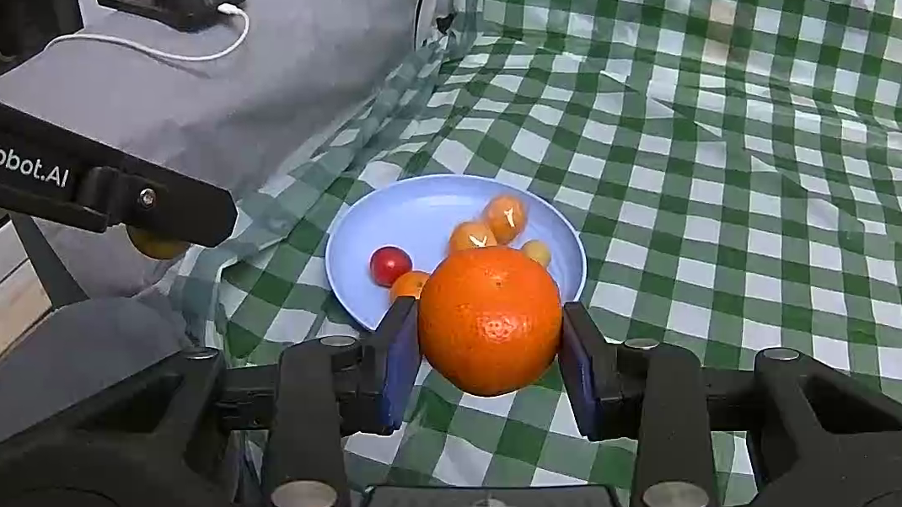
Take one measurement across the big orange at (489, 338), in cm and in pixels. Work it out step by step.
True span: about 3.3 cm
Opposite edges: (489, 247), (489, 395)
Span in pixels = 395 - 247 = 148 px
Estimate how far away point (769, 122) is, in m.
0.691
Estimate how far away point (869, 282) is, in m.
0.493
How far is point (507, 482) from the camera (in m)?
0.347
